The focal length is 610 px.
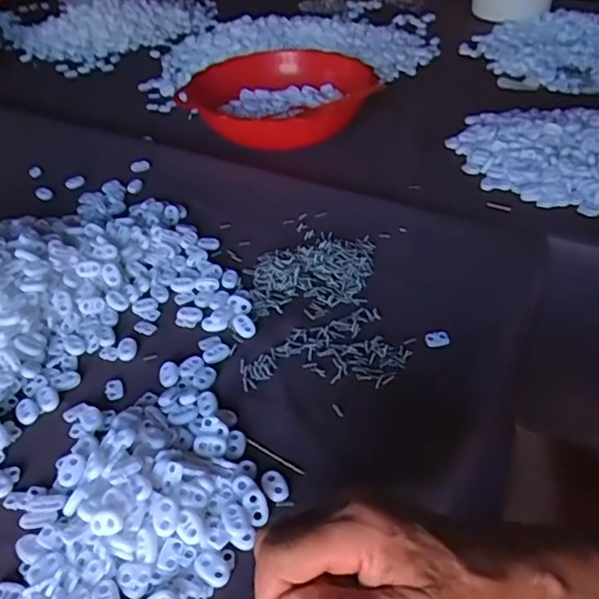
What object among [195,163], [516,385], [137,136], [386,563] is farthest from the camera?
[137,136]

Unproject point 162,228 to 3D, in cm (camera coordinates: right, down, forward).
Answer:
(-13.6, -7.0, 60.4)

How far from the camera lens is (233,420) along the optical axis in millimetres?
437

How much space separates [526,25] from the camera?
103.5 centimetres

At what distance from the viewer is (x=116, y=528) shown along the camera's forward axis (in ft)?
1.169

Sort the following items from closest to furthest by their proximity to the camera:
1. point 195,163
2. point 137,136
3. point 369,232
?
point 369,232 → point 195,163 → point 137,136

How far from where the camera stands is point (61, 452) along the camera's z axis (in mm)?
426

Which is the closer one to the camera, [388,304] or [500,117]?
[388,304]

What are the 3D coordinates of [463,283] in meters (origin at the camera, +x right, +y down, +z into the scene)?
(0.146, -0.014, 0.540)

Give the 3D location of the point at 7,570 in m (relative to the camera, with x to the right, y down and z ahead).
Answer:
(-0.173, 0.160, 0.358)

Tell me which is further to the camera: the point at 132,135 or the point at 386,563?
the point at 132,135

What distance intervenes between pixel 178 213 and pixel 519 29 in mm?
722

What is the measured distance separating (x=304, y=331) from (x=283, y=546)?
268 mm

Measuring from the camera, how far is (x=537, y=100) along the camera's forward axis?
2.958 ft

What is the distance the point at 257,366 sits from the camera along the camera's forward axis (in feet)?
1.566

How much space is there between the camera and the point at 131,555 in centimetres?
35.3

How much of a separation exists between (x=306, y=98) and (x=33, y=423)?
587 millimetres

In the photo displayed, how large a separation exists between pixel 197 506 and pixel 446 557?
0.176 metres

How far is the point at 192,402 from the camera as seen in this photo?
44.7 cm

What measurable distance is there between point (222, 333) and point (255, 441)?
0.116m

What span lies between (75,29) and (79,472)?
1.008m

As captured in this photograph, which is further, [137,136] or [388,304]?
[137,136]

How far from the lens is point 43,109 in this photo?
36.33 inches
